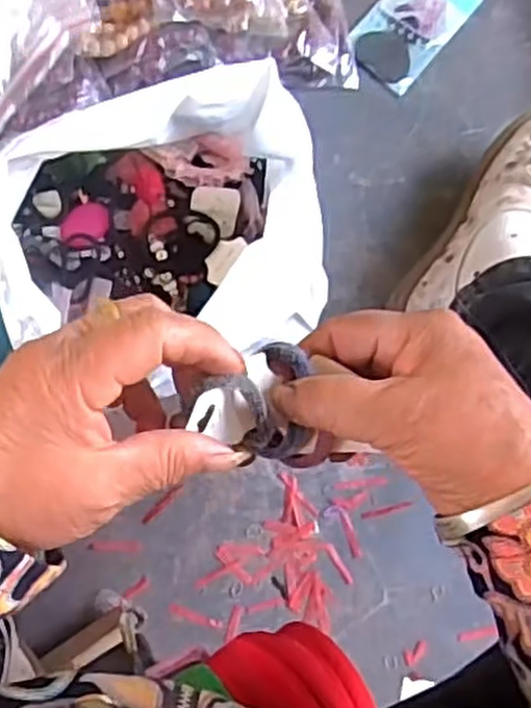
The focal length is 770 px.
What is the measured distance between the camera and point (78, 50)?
65.3cm

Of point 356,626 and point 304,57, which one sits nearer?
point 304,57

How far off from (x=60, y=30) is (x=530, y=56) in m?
0.467

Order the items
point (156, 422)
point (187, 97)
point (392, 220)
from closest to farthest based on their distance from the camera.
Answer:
1. point (156, 422)
2. point (187, 97)
3. point (392, 220)

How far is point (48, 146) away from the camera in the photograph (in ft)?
1.849

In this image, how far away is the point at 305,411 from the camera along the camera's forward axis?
0.998 ft

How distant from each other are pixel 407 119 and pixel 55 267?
36.8 centimetres

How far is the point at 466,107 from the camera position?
78.6 centimetres

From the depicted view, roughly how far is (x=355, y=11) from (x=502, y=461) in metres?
0.633

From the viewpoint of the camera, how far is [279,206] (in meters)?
0.581

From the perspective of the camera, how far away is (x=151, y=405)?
31.9 centimetres

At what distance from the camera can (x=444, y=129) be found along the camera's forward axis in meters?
0.782

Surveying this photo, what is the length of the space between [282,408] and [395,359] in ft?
0.158

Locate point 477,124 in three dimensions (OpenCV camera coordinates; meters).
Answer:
(0.200, -0.216, 0.785)

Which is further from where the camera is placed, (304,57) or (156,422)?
(304,57)

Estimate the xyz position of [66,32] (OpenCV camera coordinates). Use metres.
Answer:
(-0.154, -0.244, 0.610)

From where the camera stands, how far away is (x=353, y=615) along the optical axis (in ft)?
2.717

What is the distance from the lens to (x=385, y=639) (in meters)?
0.826

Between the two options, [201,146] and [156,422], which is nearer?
[156,422]

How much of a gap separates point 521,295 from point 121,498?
0.413m

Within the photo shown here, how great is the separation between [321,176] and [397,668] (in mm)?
519

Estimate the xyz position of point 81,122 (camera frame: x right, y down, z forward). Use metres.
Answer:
(-0.136, -0.169, 0.578)

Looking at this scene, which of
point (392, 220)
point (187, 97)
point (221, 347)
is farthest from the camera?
point (392, 220)
